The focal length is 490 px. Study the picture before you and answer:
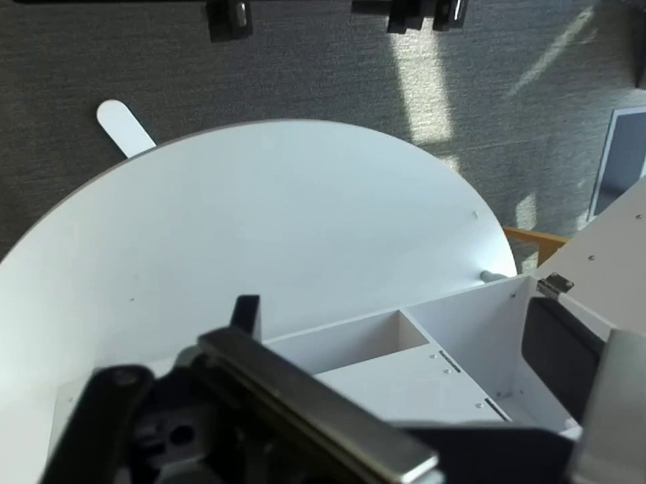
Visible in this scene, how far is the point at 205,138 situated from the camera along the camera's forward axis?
0.633 meters

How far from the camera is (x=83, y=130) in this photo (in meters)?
1.247

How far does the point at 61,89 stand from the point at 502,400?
1.209 meters

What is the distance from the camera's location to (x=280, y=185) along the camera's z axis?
692mm

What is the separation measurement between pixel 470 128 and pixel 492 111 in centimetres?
8.7

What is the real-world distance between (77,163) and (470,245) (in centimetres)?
101.3

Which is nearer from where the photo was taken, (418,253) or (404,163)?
(404,163)

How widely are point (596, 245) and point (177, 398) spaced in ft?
2.764

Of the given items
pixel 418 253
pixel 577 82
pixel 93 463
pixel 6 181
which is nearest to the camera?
pixel 93 463

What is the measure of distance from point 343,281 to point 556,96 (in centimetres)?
125.9

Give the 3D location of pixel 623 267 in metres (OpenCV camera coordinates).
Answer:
(0.448, 0.039, 0.759)

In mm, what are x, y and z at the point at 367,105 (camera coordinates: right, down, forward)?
(130, -402, 1465)

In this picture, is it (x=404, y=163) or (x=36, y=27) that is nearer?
(x=404, y=163)

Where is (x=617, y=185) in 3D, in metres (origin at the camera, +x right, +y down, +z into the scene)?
(1.104, -0.211, 1.911)

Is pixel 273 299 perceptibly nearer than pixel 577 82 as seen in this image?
Yes

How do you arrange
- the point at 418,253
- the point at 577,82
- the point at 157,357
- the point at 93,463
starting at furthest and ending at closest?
the point at 577,82 > the point at 418,253 > the point at 157,357 > the point at 93,463

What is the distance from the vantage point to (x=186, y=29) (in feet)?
4.031

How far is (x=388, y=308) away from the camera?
0.770 metres

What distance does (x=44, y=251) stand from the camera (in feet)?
2.035

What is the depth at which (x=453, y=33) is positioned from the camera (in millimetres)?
1459

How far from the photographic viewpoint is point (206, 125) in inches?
52.82

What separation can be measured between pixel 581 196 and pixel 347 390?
1616mm

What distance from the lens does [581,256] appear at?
809 mm
